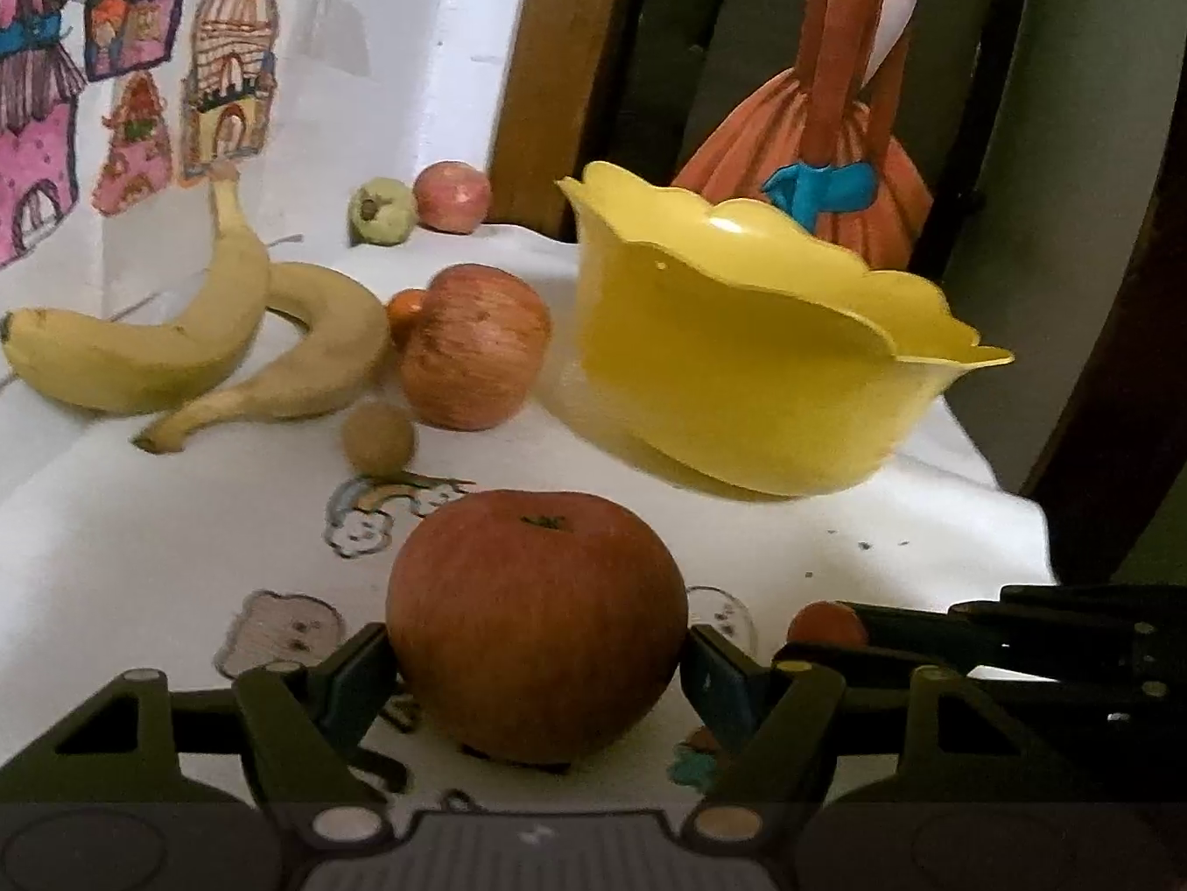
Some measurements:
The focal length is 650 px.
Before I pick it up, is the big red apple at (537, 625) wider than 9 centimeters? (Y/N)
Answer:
N.
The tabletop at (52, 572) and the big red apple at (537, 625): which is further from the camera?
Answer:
The tabletop.
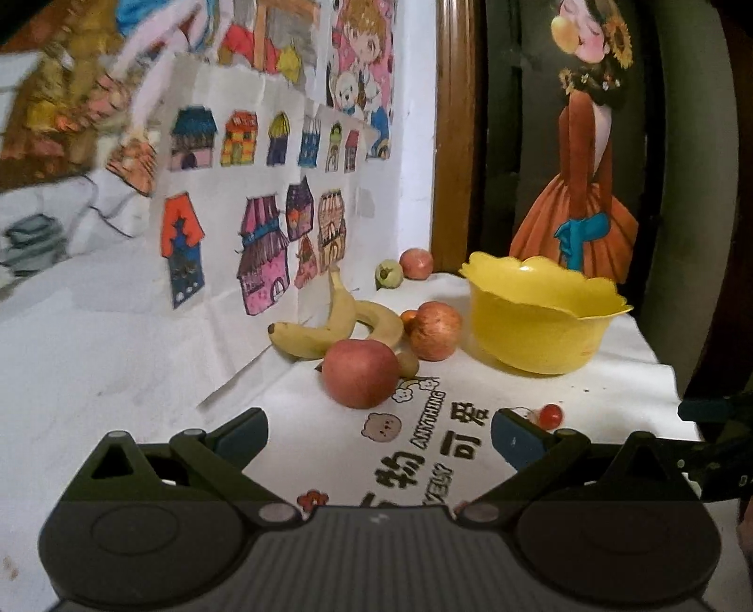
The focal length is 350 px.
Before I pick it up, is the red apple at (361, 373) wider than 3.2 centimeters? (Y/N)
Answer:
Y.
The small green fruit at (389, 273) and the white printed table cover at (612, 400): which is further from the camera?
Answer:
The small green fruit.
